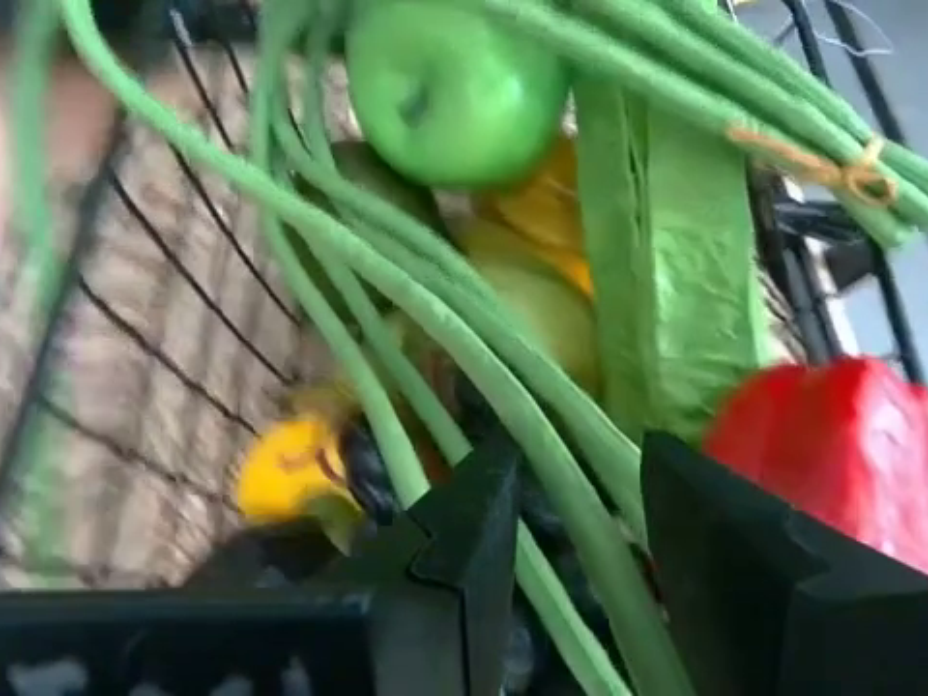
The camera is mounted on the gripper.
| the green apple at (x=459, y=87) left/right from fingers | 3.2 centimeters to the left |
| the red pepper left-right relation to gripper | right |
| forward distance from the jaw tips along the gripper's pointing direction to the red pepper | 2.7 centimeters |
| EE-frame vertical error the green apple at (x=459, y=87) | 6.3 centimeters up |
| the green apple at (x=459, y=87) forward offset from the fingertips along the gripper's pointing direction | 11.3 centimeters |
